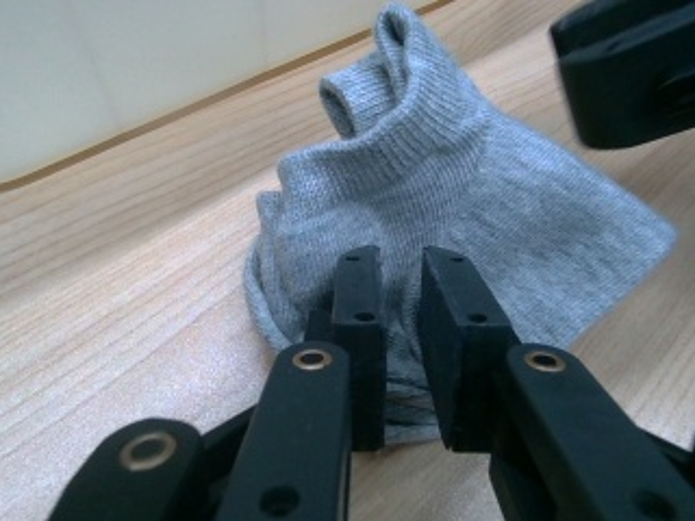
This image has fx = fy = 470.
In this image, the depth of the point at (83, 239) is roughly 13.3 cm.
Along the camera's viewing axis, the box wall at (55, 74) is 12.7 cm out.
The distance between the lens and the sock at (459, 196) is 9.3 cm.
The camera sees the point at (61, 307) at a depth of 12.0 cm.
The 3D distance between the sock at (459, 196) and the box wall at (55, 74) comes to 11.3 cm.
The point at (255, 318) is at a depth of 11.6 cm.
